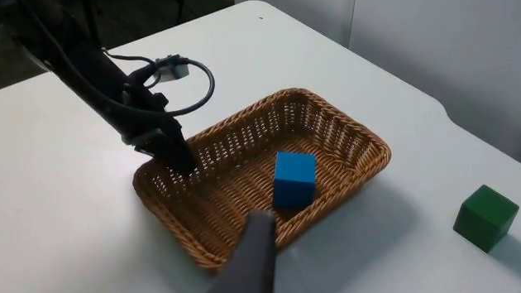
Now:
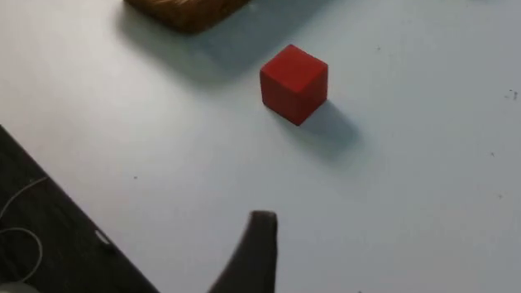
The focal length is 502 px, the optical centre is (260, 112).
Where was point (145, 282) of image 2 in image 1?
out of view
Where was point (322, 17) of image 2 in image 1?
[366, 281]
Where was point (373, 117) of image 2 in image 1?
out of view
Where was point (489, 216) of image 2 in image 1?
out of view
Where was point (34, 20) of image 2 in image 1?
[71, 232]
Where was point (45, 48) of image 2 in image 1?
[77, 274]
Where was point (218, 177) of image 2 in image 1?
out of view
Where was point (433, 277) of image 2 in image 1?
out of view
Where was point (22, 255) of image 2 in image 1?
out of view
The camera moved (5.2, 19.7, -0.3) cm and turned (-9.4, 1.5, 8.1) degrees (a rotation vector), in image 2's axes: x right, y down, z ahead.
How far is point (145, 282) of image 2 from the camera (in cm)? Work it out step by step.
In image 1: out of view, so can't triangulate
Depth by eye: about 41.7 cm
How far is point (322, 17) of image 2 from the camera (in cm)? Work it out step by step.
In image 1: (366, 281)
Lens distortion: small
Without the rotation = (366, 281) rotated by (9.4, -1.5, -8.1) degrees = (365, 178)
Parallax in y = 178 - 17 = 161 px
Pixels from centre = 178 - 112 = 66 px
Depth = (focal length * move down - pixels from centre * move ahead) / parallax = (502 * 19.7 - 66 * (-0.3)) / 161 = (9889.4 - (-19.8)) / 161 = 9909.2 / 161 = 61.5 cm
